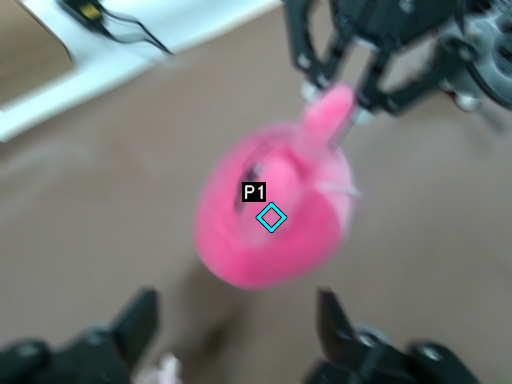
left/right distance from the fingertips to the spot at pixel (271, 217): 1.9 cm right
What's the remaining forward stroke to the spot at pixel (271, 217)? about 3.9 cm
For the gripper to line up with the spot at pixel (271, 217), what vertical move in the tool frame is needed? 4.5 cm up
